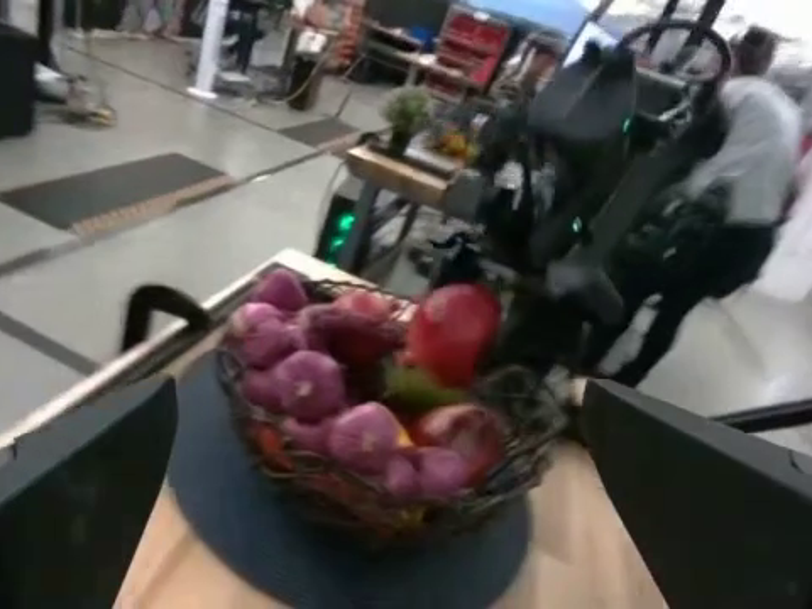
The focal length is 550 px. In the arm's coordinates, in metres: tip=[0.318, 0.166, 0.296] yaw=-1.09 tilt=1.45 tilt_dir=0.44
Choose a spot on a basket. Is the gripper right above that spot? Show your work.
Basket: pixel (373, 491)
Spot straight below the gripper: below the image
Offset right in the image ~ 0.072 m
Offset up in the image ~ 0.185 m
Image right, in the arm's axes = (cos(yaw), sin(yaw)) = (cos(-1.09), sin(-1.09)) = (0.462, -0.887)
Image up, in the arm's axes = (-sin(yaw), cos(yaw)) = (0.887, 0.462)
Move = offset right * image right + offset up * image up = 0.072 * (0.462, -0.887) + 0.185 * (0.887, 0.462) = (0.197, 0.022) m
New position = tip + move = (0.318, 0.166) + (0.197, 0.022) = (0.515, 0.188) m
Distance to move = sqrt(0.197**2 + 0.022**2) = 0.198 m
Lined up (within 0.02 m)? 0.198 >= 0.02, so no
